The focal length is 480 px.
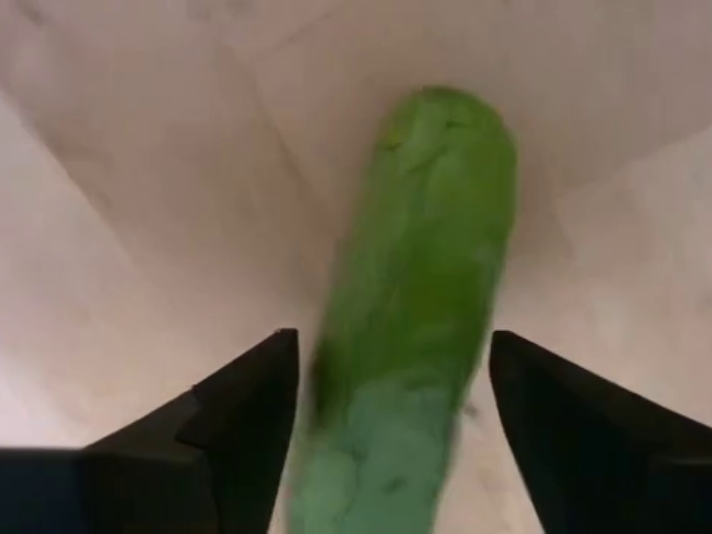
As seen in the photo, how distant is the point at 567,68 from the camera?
0.095 metres

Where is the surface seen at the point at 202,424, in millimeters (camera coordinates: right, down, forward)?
(-20, 21, 63)

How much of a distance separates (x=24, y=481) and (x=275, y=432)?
45 mm

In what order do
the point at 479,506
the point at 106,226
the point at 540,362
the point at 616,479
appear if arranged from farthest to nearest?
the point at 479,506 → the point at 106,226 → the point at 540,362 → the point at 616,479

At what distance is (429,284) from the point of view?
0.090 metres

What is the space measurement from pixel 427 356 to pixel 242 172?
0.055 metres

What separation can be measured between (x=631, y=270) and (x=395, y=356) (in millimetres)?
64

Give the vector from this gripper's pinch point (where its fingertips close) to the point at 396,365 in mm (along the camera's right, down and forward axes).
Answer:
(-2, -1, -17)

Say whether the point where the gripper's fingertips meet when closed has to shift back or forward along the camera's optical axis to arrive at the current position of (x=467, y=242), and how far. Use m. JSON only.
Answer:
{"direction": "back", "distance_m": 0.019}

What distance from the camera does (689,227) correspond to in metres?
0.109

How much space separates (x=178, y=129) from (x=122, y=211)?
0.079 ft

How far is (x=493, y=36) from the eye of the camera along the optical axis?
93mm

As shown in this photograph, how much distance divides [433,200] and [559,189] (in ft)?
0.116

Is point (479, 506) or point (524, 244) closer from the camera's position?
point (524, 244)

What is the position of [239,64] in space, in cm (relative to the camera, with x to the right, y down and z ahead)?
(-2.3, -4.0, 9.6)

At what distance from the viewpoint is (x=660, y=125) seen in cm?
9.9

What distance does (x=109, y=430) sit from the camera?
0.137 m

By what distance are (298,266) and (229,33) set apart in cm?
5.1

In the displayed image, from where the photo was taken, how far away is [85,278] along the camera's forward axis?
0.116m

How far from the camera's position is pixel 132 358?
126 mm

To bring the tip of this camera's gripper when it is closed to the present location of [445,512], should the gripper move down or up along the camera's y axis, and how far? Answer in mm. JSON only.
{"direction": "down", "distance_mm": 57}

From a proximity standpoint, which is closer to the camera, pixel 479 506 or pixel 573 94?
pixel 573 94

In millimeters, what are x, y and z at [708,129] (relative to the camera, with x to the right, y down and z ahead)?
(73, -29, 100)

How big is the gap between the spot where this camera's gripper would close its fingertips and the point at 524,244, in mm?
39

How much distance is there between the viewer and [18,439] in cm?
13.9

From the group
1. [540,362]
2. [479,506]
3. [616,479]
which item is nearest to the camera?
[616,479]
